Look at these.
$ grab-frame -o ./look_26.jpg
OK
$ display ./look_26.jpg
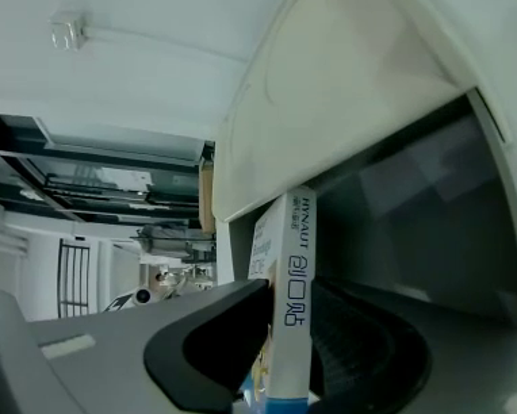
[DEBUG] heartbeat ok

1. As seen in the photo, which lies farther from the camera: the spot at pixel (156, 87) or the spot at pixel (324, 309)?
the spot at pixel (156, 87)
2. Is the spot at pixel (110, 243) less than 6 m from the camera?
yep
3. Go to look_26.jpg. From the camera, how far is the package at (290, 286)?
0.10 m
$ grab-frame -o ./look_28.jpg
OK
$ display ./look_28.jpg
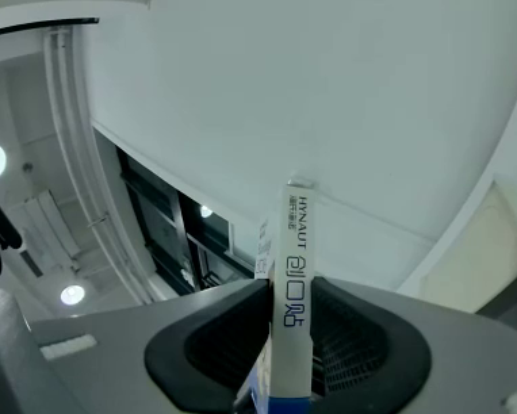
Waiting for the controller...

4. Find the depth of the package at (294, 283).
0.11 m
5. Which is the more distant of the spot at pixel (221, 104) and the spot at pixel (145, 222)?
the spot at pixel (145, 222)
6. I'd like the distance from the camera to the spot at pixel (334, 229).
0.74 m
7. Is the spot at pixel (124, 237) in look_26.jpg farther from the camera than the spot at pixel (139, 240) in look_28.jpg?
nope
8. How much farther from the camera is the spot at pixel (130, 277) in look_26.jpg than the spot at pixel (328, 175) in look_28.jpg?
3.86 m
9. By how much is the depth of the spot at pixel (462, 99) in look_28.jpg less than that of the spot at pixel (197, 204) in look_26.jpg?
2.12 m
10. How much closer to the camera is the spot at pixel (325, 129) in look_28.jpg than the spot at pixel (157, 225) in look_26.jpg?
2.65 m
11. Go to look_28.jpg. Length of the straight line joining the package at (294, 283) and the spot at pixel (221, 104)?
0.86 m
